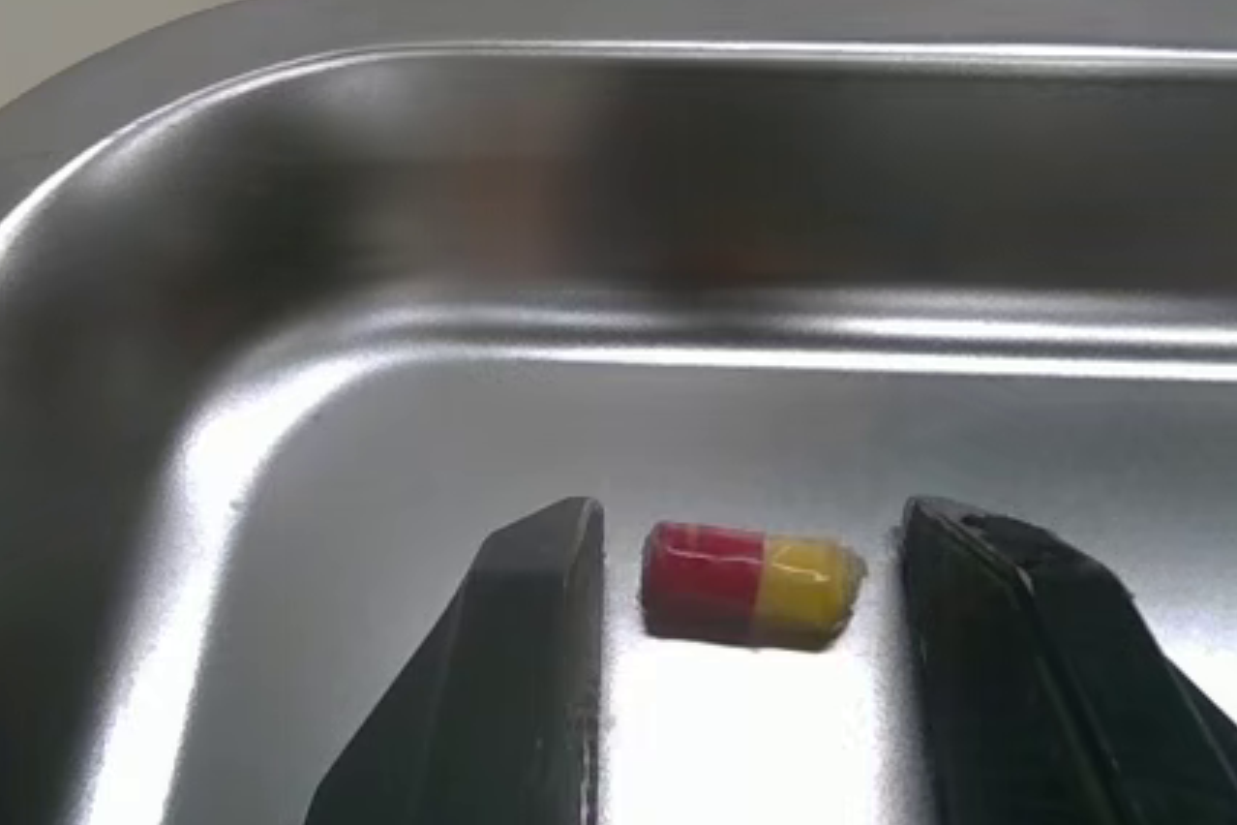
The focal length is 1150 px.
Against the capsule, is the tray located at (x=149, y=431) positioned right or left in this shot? left
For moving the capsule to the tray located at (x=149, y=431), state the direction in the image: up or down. up
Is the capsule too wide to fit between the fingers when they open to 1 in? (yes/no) no
